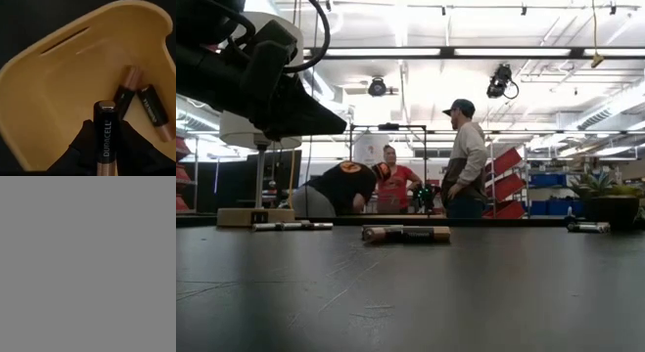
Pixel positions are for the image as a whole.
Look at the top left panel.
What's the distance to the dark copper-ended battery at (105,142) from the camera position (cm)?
About 9.2 cm.
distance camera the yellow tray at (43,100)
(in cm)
About 16.3 cm.
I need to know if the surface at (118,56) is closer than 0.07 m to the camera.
No.
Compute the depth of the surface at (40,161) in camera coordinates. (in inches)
About 6.1 in.
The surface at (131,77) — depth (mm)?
About 154 mm.
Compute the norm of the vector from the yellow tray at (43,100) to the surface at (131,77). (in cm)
About 7.5 cm.
